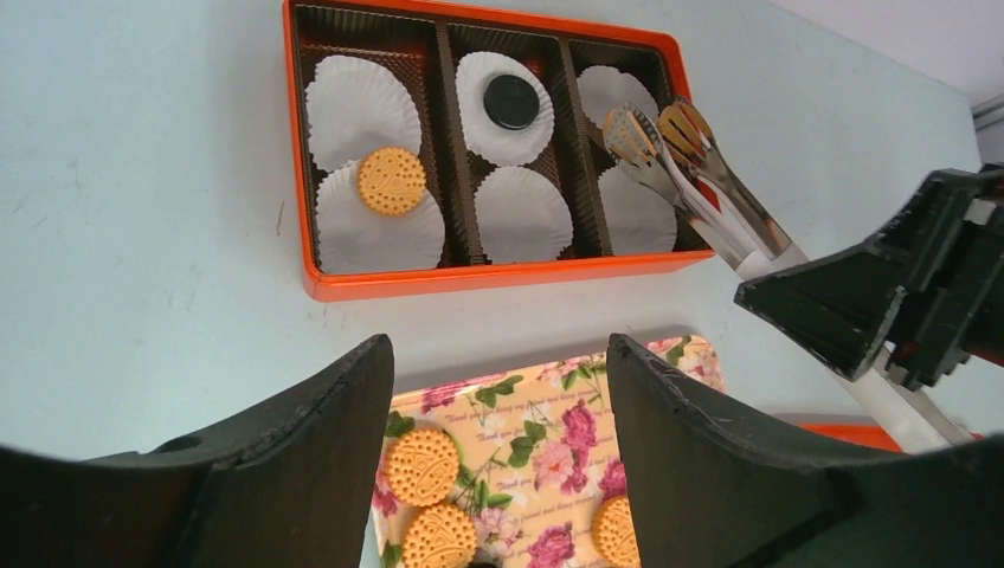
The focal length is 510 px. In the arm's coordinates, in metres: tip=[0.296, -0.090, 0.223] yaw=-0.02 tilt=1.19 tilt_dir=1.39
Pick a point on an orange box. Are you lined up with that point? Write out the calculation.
Orange box: at (475, 275)
Spot straight below the gripper: (386, 393)
Offset right in the image ~ 0.044 m
Offset up in the image ~ 0.072 m
Image right, in the arm's axes = (cos(yaw), sin(yaw)) = (cos(-0.02), sin(-0.02)) = (1.000, -0.020)
Image up, in the arm's axes = (-sin(yaw), cos(yaw)) = (0.020, 1.000)
Move = offset right * image right + offset up * image up = 0.044 * (1.000, -0.020) + 0.072 * (0.020, 1.000) = (0.045, 0.071) m
Target = tip + move = (0.296, -0.090) + (0.045, 0.071) = (0.341, -0.019) m
Length of the move = sqrt(0.045**2 + 0.071**2) = 0.084 m
Lined up (within 0.02 m)? 0.084 >= 0.02, so no
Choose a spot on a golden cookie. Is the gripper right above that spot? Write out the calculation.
Golden cookie: at (441, 535)
Spot straight below the gripper: (386, 393)
Offset right in the image ~ 0.037 m
Offset up in the image ~ -0.088 m
Image right, in the arm's axes = (cos(yaw), sin(yaw)) = (cos(-0.02), sin(-0.02)) = (1.000, -0.020)
Image up, in the arm's axes = (-sin(yaw), cos(yaw)) = (0.020, 1.000)
Move = offset right * image right + offset up * image up = 0.037 * (1.000, -0.020) + (-0.088) * (0.020, 1.000) = (0.035, -0.089) m
Target = tip + move = (0.296, -0.090) + (0.035, -0.089) = (0.331, -0.179) m
Length of the move = sqrt(0.035**2 + (-0.089)**2) = 0.096 m
Lined up (within 0.02 m)? 0.096 >= 0.02, so no
